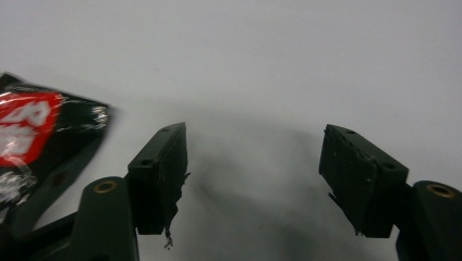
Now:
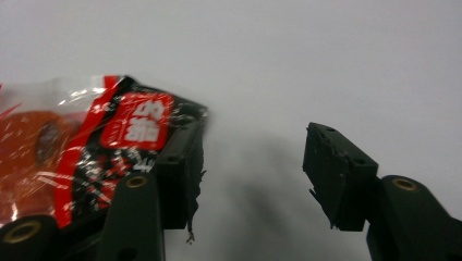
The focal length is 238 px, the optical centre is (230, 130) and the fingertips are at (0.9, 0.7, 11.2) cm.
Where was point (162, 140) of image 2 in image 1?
[37, 151]
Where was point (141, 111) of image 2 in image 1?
[12, 116]
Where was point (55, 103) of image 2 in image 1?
out of view
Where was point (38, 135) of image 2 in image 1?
out of view
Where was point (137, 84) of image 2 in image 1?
[19, 82]
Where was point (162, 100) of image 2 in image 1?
[49, 100]
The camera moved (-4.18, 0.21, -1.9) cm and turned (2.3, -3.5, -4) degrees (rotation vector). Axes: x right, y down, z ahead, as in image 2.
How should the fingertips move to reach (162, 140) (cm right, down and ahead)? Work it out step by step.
In image 1: (37, 151)
Lens distortion: small
Without the rotation = (37, 151) rotated by (-2.3, 3.5, 4) degrees = (58, 147)
Parallax in x = 58 - 162 = -104 px
Pixels from centre = 58 - 230 = -172 px
Depth = (focal length * move right - pixels from centre * move ahead) / parallax = (238 * (-4.18) - (-172) * (-1.9)) / (-104) = (-994.84 - 326.8) / (-104) = -1321.64 / (-104) = 12.7 cm
Right of the camera = (x - centre x) * depth / focal length = (162 - 230) * 12.7 / 238 = -3.6 cm
Down from the camera = (y - centre y) * depth / focal length = (140 - 130) * 12.7 / 238 = 0.5 cm
Offset = (right, down, depth) - fingertips = (-3.6, 0.5, 12.7) - (0.9, 0.7, 11.2) = (-4.5, -0.2, 1.5) cm
Is that point where the fingertips would close? maybe
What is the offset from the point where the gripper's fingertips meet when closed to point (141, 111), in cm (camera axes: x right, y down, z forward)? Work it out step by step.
In image 1: (12, 116)
Lens distortion: small
Without the rotation = (12, 116) rotated by (-2.3, 3.5, 4) degrees = (39, 112)
Parallax in x = 39 - 141 = -102 px
Pixels from centre = 39 - 230 = -191 px
Depth = (focal length * move right - pixels from centre * move ahead) / parallax = (238 * (-4.18) - (-191) * (-1.9)) / (-102) = (-994.84 - 362.9) / (-102) = -1357.74 / (-102) = 13.3 cm
Right of the camera = (x - centre x) * depth / focal length = (141 - 230) * 13.3 / 238 = -5.0 cm
Down from the camera = (y - centre y) * depth / focal length = (111 - 130) * 13.3 / 238 = -1.1 cm
Offset = (right, down, depth) - fingertips = (-5.0, -1.1, 13.3) - (0.9, 0.7, 11.2) = (-5.9, -1.8, 2.1) cm
Is that point where the fingertips would close? no
